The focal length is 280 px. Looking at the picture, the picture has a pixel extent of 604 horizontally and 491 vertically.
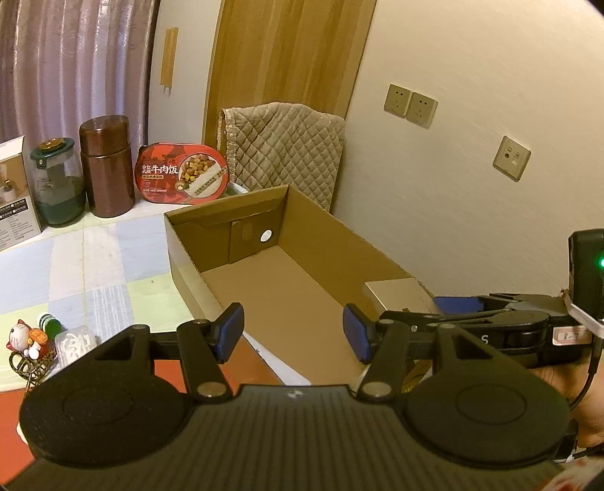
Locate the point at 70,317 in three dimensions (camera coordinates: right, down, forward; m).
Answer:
(-0.330, 0.112, 0.305)

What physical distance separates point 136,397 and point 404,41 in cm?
94.1

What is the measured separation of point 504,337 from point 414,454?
0.133m

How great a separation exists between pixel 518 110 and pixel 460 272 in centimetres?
48.5

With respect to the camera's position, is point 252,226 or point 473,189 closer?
point 252,226

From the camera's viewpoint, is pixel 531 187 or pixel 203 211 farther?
pixel 531 187

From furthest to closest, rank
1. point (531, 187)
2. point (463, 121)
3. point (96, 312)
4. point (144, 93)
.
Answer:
point (144, 93) > point (463, 121) > point (531, 187) > point (96, 312)

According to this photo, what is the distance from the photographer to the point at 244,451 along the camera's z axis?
0.136ft

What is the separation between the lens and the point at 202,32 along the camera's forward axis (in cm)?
54.5

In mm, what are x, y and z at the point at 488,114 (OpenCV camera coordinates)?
(493, -322, 541)

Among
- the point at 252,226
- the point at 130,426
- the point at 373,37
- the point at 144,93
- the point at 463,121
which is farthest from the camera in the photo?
the point at 144,93

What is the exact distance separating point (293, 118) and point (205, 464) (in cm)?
77.7

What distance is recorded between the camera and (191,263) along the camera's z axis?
10.96 inches

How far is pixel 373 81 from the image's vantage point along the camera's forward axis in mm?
779

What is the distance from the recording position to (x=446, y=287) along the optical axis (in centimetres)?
77.2

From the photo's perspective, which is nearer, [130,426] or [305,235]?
[130,426]

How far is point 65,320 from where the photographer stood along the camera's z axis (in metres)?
0.297

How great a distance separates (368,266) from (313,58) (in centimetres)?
63.3

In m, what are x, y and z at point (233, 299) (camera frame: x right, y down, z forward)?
(-0.094, 0.088, 0.411)

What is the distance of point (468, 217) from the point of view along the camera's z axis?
67.0 cm

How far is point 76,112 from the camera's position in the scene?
0.915 m

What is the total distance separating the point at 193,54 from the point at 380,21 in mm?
587

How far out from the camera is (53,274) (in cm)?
34.7
